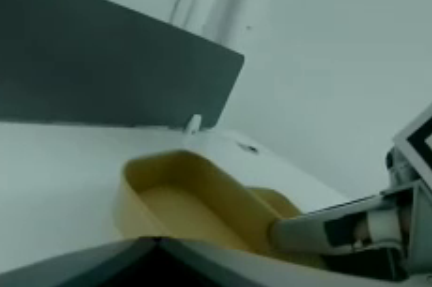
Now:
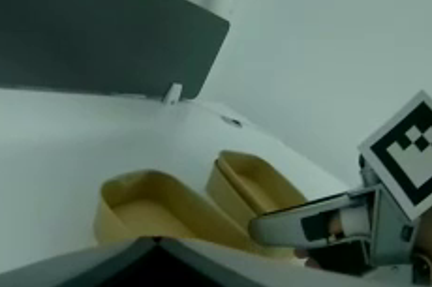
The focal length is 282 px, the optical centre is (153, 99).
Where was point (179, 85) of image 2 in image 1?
[199, 116]
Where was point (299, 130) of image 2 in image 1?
[312, 155]
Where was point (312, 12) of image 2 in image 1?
[321, 42]
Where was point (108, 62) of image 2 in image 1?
[134, 98]
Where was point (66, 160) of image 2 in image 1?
[106, 190]
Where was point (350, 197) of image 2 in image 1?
moved
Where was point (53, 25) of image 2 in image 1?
[88, 67]
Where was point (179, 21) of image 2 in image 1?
[198, 58]
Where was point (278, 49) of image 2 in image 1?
[290, 78]
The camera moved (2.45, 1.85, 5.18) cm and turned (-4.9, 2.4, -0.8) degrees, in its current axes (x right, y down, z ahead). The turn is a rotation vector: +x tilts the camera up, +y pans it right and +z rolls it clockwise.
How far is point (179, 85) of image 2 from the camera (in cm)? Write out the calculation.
Same point in image 1: (199, 116)
Lens distortion: small
Corrected for the turn = (199, 116) rotated by (4.9, -2.4, 0.8) degrees = (187, 92)
Shift in x = 187 - 179 = 8 px, too small to triangulate
Depth by eye ≈ 71.6 cm
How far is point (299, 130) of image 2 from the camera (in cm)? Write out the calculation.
Same point in image 1: (312, 155)
Lens distortion: too large to triangulate
Depth by eye ≈ 78.6 cm
